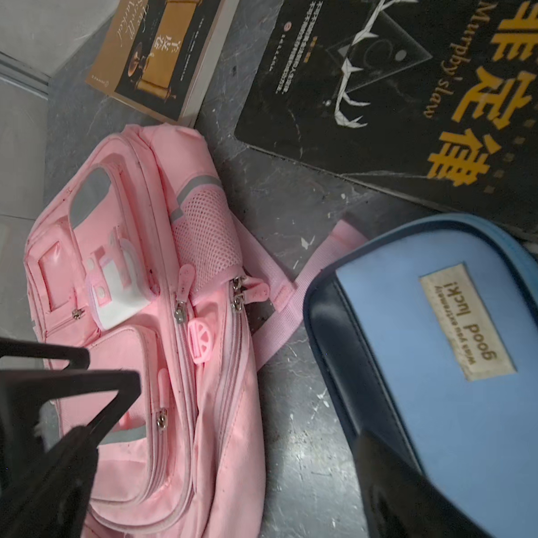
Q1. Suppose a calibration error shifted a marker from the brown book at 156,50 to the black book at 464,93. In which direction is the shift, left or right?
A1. right

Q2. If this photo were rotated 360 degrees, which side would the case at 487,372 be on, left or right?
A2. right

